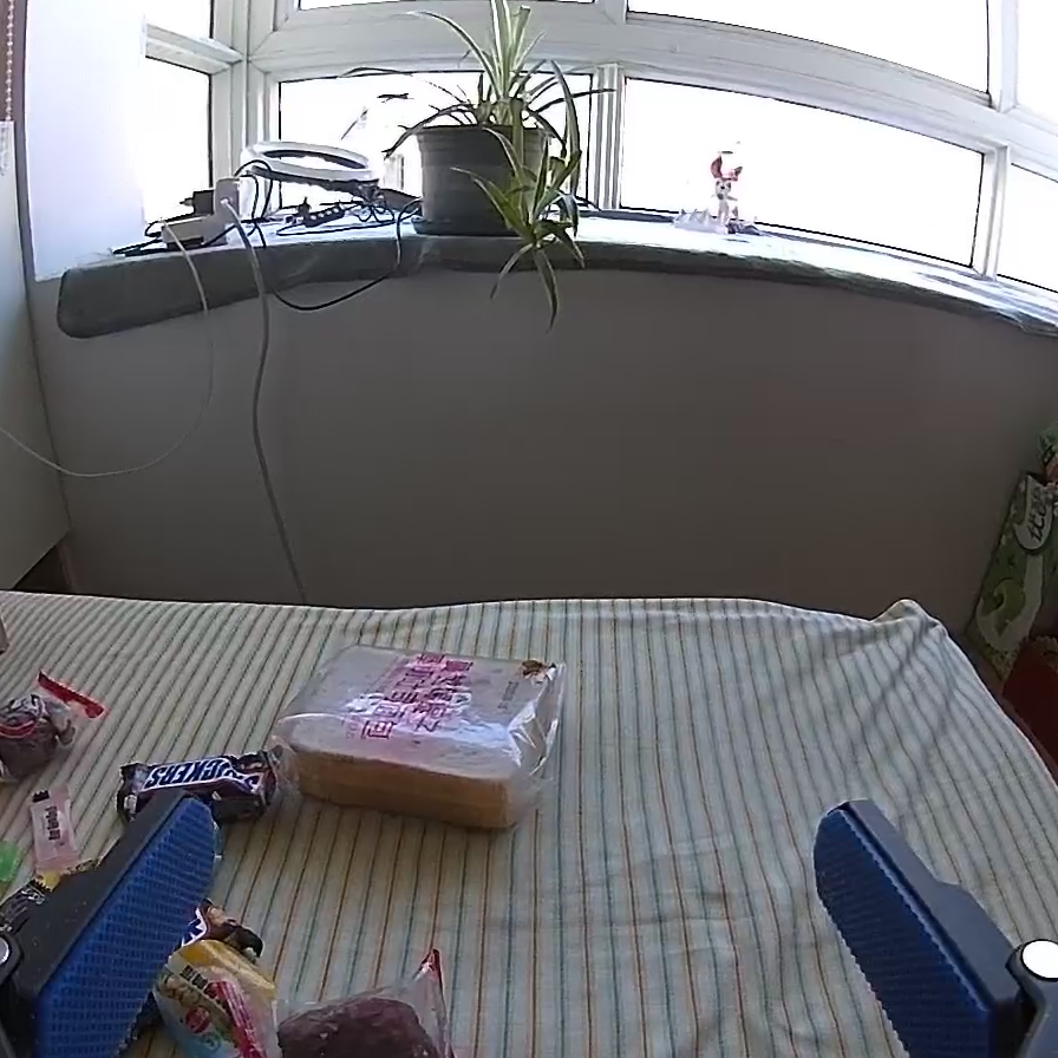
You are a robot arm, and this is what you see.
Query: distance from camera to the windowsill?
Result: Somewhere near 25.2 inches.
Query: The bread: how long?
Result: My estimate is 4.4 inches.
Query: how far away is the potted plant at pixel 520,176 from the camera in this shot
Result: I'd say 20.0 inches.
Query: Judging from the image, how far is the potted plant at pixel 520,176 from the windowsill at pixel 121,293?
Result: Roughly 17.3 inches in a straight line.
